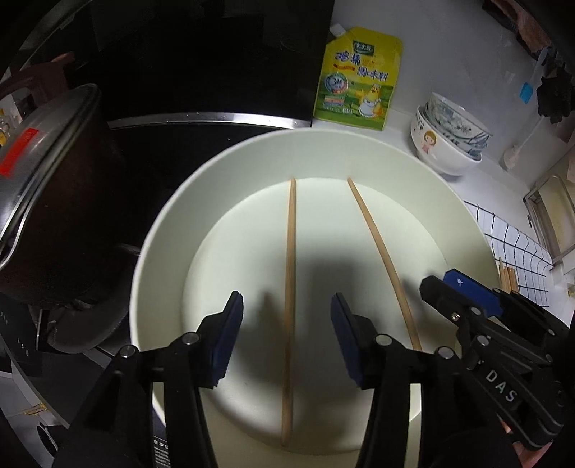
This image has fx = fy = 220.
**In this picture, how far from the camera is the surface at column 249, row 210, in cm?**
19.8

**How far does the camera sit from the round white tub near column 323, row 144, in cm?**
19.0

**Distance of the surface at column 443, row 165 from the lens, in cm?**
25.8

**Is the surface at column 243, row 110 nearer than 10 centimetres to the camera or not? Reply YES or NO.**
NO

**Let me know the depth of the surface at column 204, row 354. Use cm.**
7.0

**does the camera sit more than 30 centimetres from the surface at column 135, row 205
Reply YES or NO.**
NO

